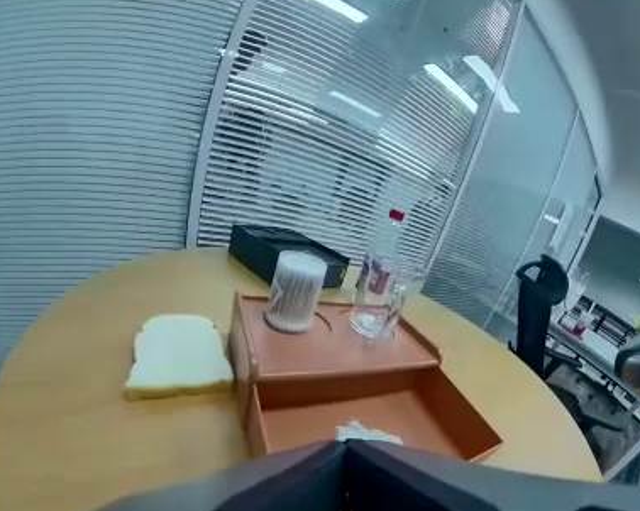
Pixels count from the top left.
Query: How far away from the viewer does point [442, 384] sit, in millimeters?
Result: roughly 270 mm
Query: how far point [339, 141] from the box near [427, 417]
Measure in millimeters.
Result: roughly 865 mm
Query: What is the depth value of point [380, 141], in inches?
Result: roughly 36.8 in
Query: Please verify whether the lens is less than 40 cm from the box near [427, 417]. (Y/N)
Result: Y
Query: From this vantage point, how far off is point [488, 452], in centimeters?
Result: roughly 17.1 cm
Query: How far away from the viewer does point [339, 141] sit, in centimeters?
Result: roughly 88.0 cm
